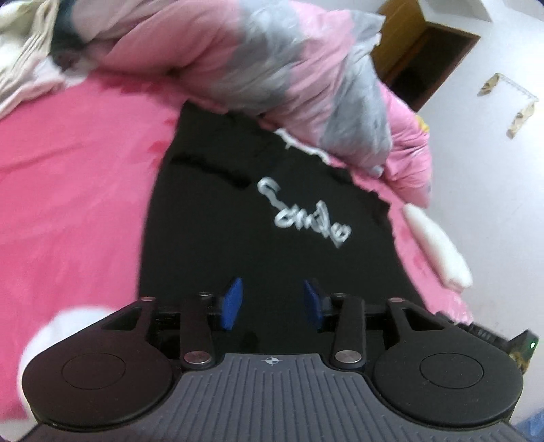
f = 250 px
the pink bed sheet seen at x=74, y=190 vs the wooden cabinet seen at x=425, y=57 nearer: pink bed sheet
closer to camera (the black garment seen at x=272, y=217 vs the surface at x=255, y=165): black garment seen at x=272, y=217
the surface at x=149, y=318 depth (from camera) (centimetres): 7.7
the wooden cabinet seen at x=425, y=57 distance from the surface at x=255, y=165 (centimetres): 266.5
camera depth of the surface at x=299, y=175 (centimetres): 45.4
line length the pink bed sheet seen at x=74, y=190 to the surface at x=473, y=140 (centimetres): 200.1
